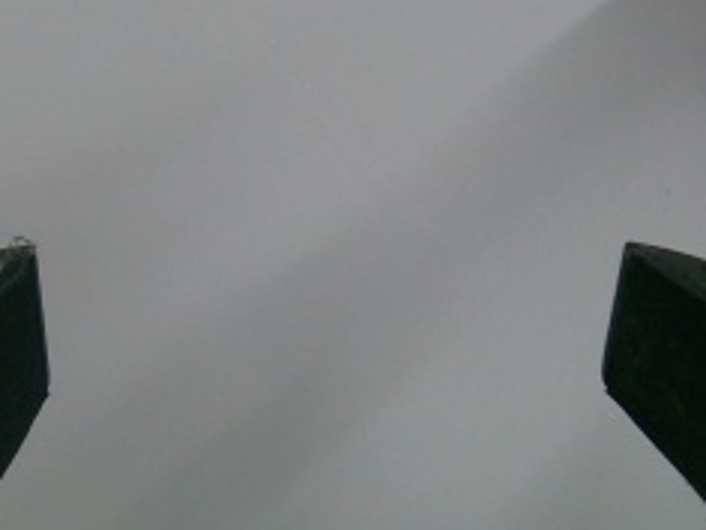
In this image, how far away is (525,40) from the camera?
251mm

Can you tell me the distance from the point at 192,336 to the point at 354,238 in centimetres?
5.8

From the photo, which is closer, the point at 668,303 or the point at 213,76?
the point at 668,303

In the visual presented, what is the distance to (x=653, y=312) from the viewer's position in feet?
0.312

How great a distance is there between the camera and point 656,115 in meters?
0.239

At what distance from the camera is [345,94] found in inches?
9.03

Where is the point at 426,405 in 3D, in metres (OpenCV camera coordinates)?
(0.018, 0.037, 0.179)

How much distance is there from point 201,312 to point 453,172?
0.308 feet

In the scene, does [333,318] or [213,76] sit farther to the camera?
[213,76]

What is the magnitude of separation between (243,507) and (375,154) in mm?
118

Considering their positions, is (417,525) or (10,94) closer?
(417,525)

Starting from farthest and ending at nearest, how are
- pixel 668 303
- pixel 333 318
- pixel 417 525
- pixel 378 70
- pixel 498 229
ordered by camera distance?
1. pixel 378 70
2. pixel 498 229
3. pixel 333 318
4. pixel 417 525
5. pixel 668 303

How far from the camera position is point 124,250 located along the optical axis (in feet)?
0.623

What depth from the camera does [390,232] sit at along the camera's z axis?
0.670 feet

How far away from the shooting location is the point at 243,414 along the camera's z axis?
6.76 inches

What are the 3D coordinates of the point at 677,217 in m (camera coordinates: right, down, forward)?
(0.100, -0.015, 0.219)

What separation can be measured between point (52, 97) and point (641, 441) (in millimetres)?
210

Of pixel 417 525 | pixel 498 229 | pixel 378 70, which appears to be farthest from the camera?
pixel 378 70

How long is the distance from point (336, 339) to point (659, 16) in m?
0.187

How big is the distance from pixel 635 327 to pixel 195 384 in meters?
0.113

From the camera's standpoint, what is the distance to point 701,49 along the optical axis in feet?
0.847

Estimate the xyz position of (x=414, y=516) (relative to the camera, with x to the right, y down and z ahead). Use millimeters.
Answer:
(14, 61, 165)

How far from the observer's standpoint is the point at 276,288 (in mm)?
190
